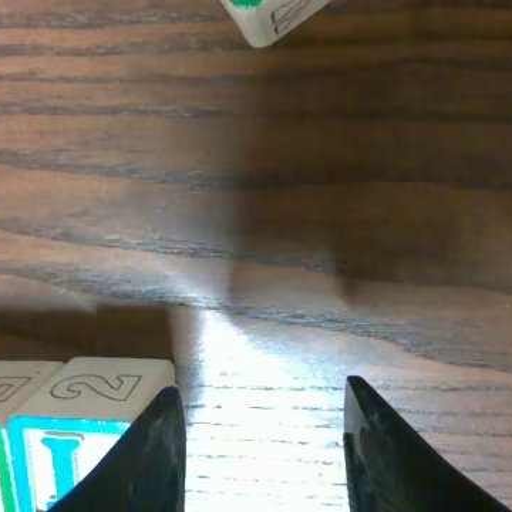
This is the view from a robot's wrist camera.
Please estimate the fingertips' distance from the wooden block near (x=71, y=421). 1.5 inches.
